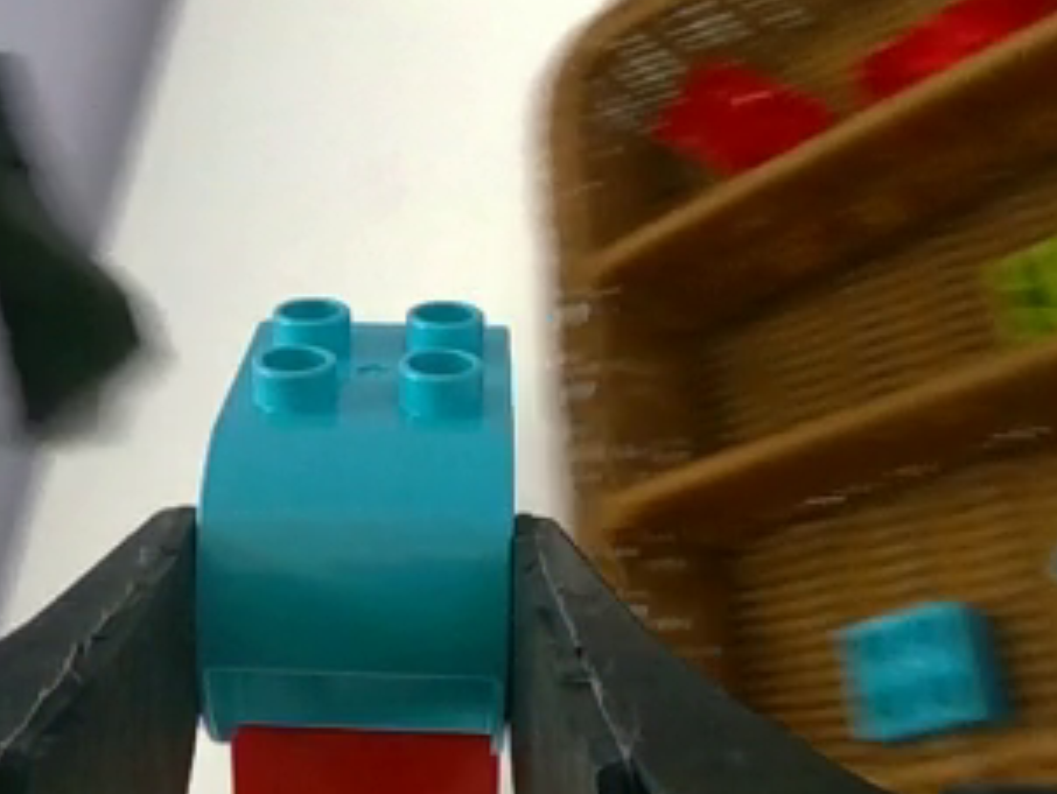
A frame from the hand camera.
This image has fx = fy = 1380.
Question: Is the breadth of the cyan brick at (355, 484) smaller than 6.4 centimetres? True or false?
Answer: true

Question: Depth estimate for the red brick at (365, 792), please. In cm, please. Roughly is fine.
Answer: The red brick at (365, 792) has a depth from the camera of 15 centimetres.

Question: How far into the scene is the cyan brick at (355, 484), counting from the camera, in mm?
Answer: The z-distance from the camera to the cyan brick at (355, 484) is 143 millimetres.

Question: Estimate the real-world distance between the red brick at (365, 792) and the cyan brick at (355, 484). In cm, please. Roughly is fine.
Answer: The Euclidean distance from the red brick at (365, 792) to the cyan brick at (355, 484) measures 4 centimetres.

